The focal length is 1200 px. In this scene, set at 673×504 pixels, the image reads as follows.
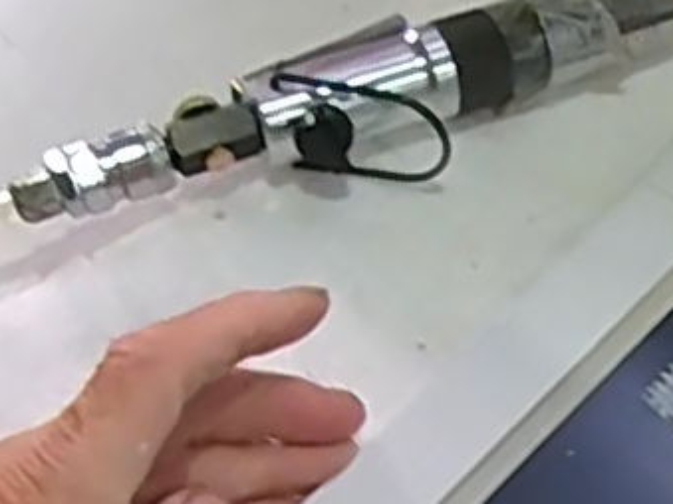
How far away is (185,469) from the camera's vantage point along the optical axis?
0.31 meters

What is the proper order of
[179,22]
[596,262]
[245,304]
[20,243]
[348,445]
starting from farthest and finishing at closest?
[179,22]
[20,243]
[596,262]
[348,445]
[245,304]

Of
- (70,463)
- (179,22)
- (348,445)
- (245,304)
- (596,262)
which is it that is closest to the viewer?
(70,463)

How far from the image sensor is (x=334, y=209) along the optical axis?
0.40m

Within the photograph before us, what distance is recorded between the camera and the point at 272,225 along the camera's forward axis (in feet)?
1.32

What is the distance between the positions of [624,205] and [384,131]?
0.09m

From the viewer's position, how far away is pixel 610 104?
1.401 feet

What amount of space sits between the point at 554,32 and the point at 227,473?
19.4cm

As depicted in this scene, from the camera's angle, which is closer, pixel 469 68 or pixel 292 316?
pixel 292 316

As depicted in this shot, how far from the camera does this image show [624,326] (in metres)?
0.35

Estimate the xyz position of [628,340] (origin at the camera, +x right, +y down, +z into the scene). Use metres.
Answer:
(0.087, 0.026, 0.353)

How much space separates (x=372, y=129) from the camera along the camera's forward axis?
16.08 inches

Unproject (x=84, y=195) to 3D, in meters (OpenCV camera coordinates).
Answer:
(-0.078, -0.017, 0.386)

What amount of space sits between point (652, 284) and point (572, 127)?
0.256ft

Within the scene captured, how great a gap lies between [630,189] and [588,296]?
47mm

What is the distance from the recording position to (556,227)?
1.267 ft

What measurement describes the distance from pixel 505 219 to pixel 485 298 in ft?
0.11

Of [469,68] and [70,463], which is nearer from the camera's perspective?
[70,463]

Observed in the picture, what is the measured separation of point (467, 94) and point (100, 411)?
19.4 cm

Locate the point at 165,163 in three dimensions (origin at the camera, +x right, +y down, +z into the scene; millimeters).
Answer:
(-54, -28, 394)

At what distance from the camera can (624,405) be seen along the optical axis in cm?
33.8

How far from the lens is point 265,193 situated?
0.41 meters

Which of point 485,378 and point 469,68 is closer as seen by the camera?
point 485,378
